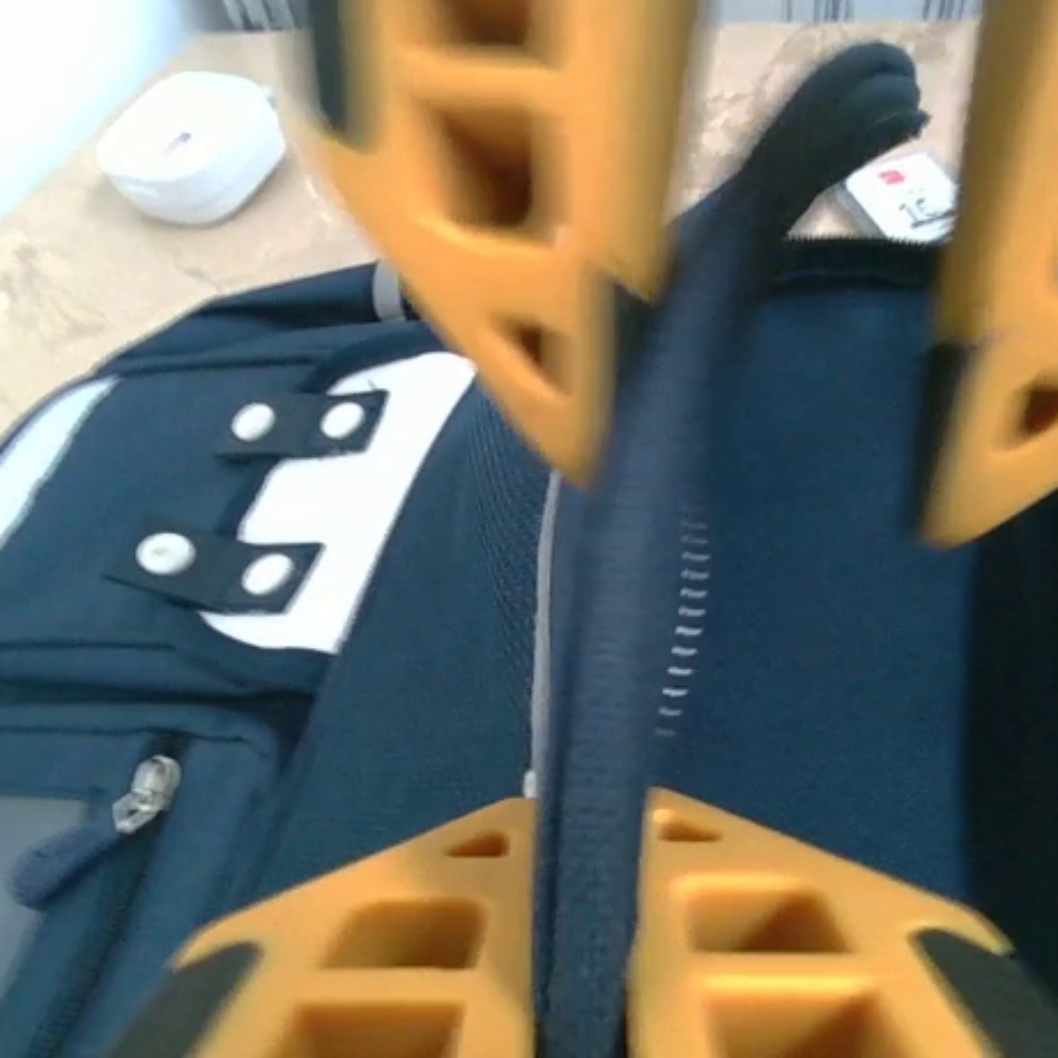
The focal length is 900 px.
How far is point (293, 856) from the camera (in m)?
0.189
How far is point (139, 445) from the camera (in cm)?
29.9
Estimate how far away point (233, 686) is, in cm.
22.9
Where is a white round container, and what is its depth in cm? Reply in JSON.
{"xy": [194, 148], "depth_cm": 52.2}
